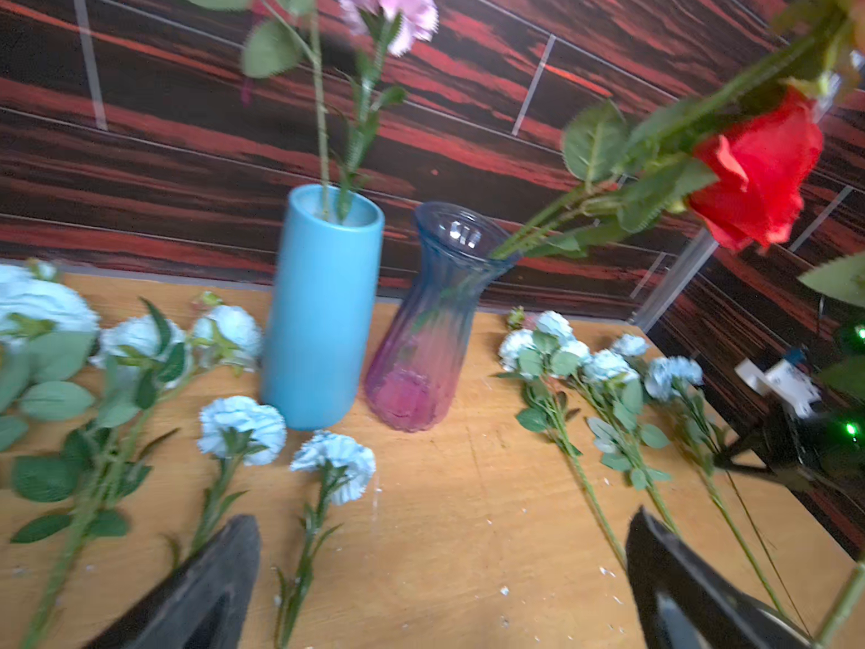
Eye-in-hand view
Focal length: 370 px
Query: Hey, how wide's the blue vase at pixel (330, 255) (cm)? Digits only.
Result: 8.2
